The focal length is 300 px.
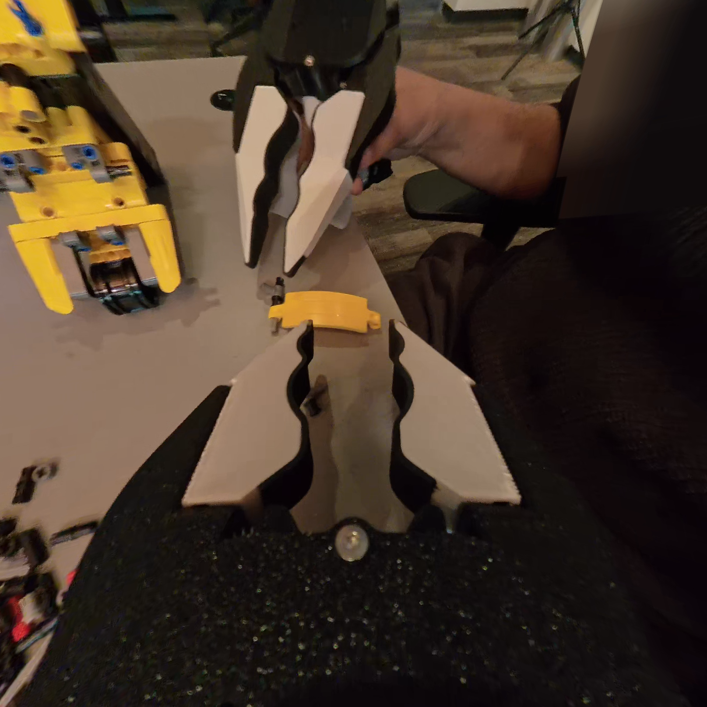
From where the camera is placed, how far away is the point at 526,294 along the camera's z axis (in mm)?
238

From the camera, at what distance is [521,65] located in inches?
75.13

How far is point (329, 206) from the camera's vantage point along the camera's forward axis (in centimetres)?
16.5

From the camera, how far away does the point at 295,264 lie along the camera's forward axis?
6.83 inches

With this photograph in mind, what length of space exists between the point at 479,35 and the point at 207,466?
3.069 metres

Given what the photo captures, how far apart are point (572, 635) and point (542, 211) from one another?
41.4 centimetres

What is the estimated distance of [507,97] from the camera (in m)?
1.737

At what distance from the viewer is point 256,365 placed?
10.2 centimetres

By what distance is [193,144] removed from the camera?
249mm

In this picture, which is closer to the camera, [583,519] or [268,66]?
[583,519]

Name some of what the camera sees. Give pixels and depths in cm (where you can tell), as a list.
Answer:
- partly built yellow brick model (91,214): 15.4 cm
- curved yellow panel (325,310): 18.0 cm
- small black pin (312,405)

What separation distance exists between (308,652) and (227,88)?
0.401 meters

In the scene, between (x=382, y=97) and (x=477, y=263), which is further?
(x=477, y=263)

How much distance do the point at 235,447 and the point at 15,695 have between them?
5.80 inches

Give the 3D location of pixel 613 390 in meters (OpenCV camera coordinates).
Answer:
(0.158, 0.023, 0.181)

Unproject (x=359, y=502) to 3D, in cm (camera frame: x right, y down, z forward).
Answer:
(0.3, 7.7, 15.3)

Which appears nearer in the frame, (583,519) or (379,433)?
(583,519)

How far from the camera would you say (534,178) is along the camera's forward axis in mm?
292
